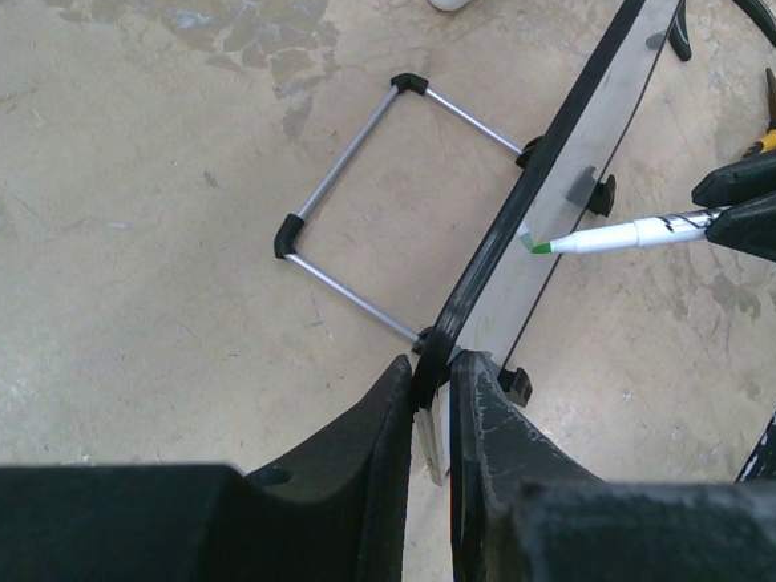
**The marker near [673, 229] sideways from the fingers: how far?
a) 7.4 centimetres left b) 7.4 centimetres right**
b

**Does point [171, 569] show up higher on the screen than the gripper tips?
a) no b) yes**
a

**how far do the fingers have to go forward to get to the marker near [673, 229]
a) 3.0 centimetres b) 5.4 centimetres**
b

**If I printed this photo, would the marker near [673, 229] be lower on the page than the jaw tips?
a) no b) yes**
a

